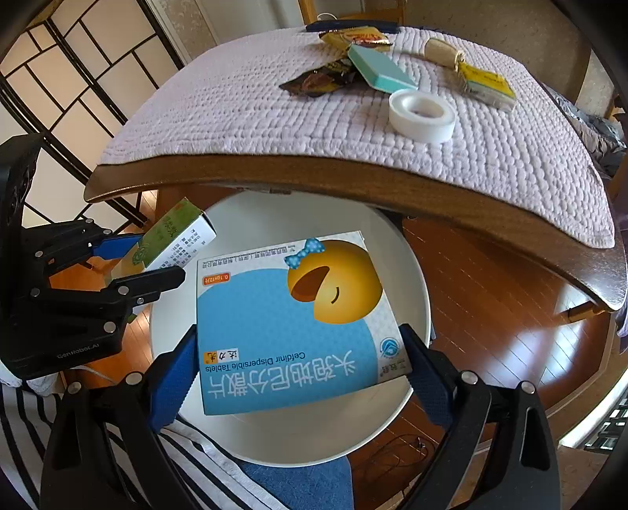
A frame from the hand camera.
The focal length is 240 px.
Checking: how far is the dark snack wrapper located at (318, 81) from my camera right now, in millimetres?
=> 175 millimetres.
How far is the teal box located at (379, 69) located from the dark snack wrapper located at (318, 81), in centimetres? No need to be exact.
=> 6 centimetres.
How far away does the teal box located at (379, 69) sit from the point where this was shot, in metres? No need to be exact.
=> 0.14 metres.
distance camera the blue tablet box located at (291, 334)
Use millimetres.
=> 96 millimetres.
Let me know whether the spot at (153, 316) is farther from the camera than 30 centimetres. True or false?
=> False.
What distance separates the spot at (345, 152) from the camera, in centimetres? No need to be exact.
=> 14 centimetres.
